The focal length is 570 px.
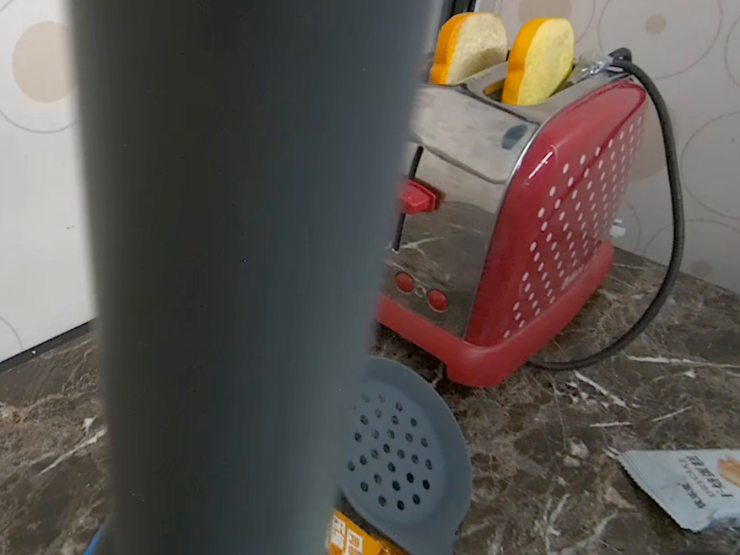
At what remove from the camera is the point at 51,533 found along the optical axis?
1.024 feet

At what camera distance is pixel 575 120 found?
436mm

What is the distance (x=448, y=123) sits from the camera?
16.99 inches

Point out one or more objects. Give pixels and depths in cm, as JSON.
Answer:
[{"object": "white packet", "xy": [726, 488], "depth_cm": 43.3}]

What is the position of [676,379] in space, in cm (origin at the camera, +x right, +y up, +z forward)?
(22.3, -6.8, 54.0)

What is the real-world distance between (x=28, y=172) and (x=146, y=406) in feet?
1.434

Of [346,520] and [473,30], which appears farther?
[473,30]

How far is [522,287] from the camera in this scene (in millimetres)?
450

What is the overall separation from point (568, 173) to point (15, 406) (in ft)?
1.370

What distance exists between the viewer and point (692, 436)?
0.491 metres

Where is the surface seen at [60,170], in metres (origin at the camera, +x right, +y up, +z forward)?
(-0.252, 0.080, 0.414)

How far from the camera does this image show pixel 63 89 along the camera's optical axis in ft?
1.280

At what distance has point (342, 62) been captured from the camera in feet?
0.111

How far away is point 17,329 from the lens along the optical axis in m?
0.435

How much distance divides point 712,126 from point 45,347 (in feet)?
2.241

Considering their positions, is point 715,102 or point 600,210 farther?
point 715,102

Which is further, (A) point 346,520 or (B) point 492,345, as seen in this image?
(B) point 492,345

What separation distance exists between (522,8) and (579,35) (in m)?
0.072
